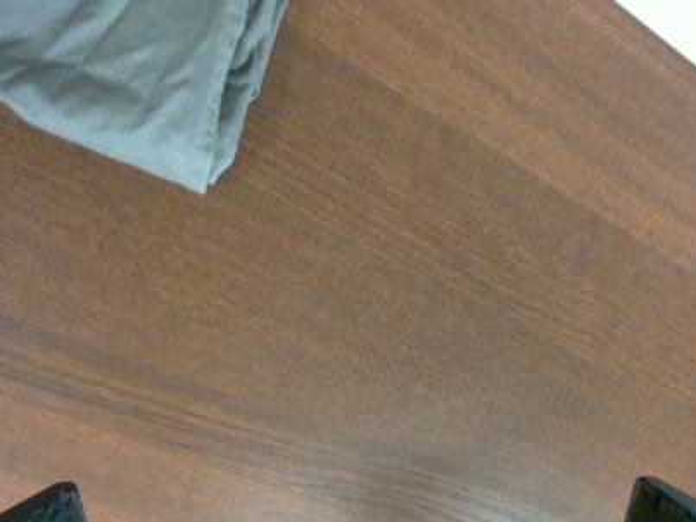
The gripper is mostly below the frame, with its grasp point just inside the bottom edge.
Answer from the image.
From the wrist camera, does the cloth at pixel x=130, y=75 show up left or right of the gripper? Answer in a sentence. Compared with the jaws, the cloth at pixel x=130, y=75 is off to the left.
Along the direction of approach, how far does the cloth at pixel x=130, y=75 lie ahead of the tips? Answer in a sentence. Along where the gripper points, the separation between its tips and the cloth at pixel x=130, y=75 is 25.6 cm.
